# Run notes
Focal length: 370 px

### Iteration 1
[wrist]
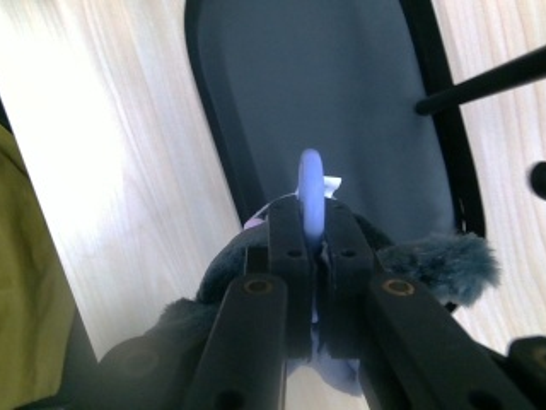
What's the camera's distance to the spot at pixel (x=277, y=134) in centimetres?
26.6 cm
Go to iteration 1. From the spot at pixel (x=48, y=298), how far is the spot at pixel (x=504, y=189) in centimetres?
40.0 cm

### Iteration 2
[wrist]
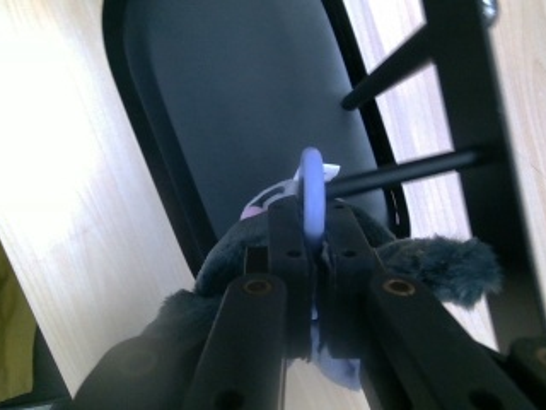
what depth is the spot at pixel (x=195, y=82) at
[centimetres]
26.3 cm
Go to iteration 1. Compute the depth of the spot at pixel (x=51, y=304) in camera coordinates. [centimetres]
35.0 cm
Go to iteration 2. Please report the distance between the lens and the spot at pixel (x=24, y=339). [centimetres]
37.1 cm
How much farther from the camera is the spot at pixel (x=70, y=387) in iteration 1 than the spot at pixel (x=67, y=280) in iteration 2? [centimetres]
8.6 cm
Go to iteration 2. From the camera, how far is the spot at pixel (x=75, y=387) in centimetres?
31.5 cm
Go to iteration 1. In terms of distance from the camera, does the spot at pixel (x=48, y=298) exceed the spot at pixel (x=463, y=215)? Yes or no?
Yes
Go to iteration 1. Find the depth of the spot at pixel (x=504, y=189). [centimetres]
26.7 cm
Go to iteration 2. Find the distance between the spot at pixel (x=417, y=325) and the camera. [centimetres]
6.1 cm
